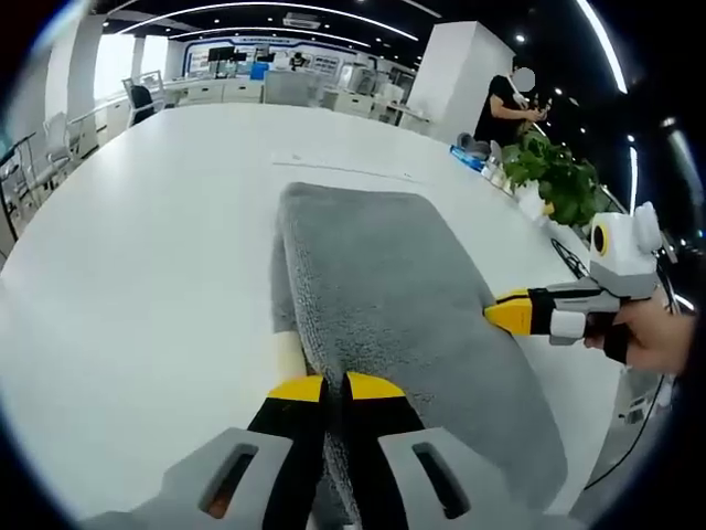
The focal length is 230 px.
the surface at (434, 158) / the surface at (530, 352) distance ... 58.7 cm
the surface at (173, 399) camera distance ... 8.6 cm
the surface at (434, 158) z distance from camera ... 59.0 cm
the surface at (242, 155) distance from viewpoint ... 29.4 cm
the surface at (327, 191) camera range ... 22.1 cm
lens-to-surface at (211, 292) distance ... 13.9 cm
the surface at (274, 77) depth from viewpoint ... 148.8 cm
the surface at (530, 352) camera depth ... 17.2 cm
